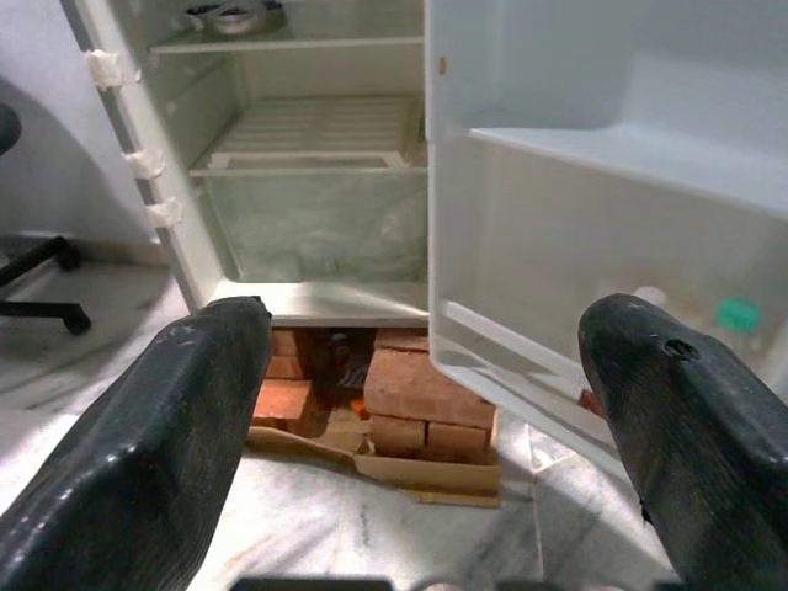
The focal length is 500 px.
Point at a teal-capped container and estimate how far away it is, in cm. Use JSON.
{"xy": [736, 315], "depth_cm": 42.5}
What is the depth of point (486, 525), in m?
0.819
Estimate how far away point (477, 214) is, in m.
0.543
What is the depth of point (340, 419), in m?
0.968
